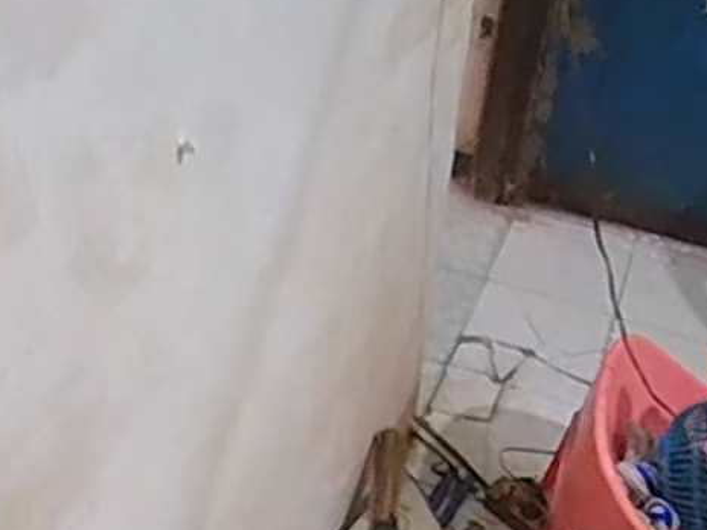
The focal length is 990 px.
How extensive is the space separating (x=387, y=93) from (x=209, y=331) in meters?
0.36

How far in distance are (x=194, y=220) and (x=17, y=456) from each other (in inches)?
8.00

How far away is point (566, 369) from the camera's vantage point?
1840mm

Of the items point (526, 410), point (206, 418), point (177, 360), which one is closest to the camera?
point (177, 360)

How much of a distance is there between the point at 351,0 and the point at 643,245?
140.1 cm

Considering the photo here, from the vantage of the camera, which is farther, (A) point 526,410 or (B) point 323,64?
(A) point 526,410

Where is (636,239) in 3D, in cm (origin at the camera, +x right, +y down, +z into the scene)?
(60.7, -5.4, 207.6)

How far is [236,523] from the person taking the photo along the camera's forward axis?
35.80 inches

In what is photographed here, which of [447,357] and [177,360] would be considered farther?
[447,357]

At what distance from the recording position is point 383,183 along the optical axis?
1.07 metres

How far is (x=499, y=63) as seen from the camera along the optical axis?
202.7 cm

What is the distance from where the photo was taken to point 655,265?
2020 mm

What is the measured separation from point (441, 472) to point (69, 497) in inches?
45.36

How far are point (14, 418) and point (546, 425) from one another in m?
1.38

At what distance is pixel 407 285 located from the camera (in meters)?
1.27

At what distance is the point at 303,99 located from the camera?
2.619 ft

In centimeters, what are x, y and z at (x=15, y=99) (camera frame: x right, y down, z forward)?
(-15.1, -7.4, 45.5)

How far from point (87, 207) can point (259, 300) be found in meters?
0.30

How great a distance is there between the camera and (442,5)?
42.98 inches

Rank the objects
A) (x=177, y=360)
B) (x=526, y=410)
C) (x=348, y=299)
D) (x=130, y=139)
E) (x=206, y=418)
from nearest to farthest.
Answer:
1. (x=130, y=139)
2. (x=177, y=360)
3. (x=206, y=418)
4. (x=348, y=299)
5. (x=526, y=410)

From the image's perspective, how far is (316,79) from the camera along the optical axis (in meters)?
0.81

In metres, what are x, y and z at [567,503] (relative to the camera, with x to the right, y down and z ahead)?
(0.286, 0.318, 1.291)
